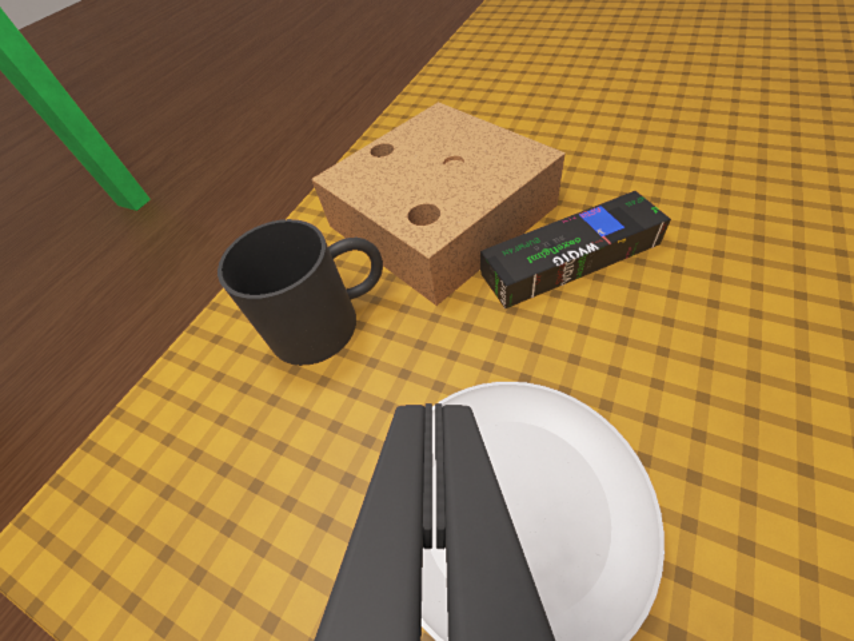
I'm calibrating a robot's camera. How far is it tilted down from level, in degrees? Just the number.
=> 53
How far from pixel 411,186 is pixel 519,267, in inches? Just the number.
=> 4.8
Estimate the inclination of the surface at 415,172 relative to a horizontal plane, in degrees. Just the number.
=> 0
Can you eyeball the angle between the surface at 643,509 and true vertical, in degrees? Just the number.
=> 57
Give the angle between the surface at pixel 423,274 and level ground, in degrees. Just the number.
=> 90
